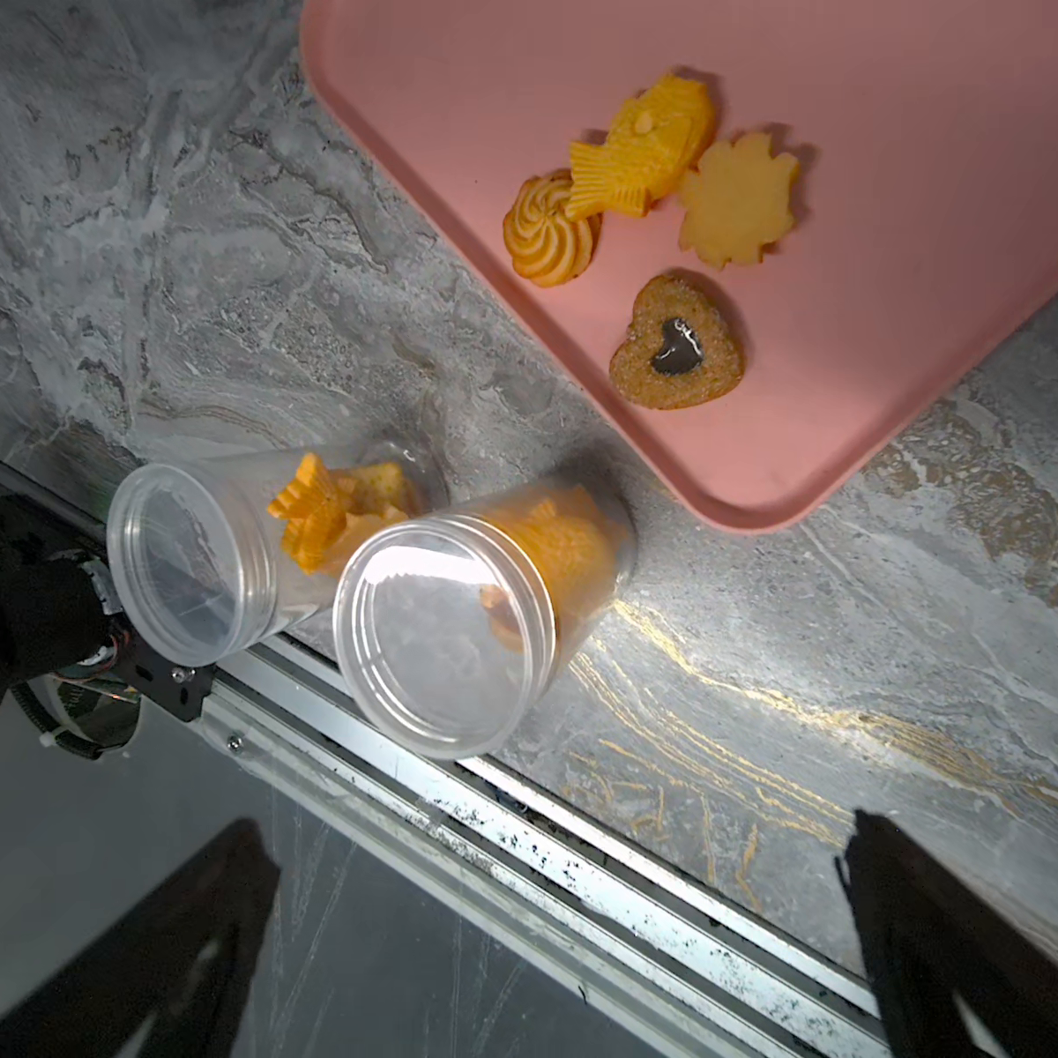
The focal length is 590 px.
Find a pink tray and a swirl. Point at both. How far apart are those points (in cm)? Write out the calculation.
Pink tray: pixel (987, 134), depth: about 20.0 cm
Swirl: pixel (552, 244), depth: about 24.4 cm
Gap across the image: about 15.0 cm
Depth gap = 24.4 - 20.0 = 4.4 cm
Distance = sqrt(gap across the image^2 + depth gap^2) = sqrt(15.0^2 + 4.4^2) = 15.6 cm
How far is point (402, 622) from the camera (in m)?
0.168
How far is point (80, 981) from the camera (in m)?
0.063
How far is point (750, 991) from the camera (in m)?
0.274
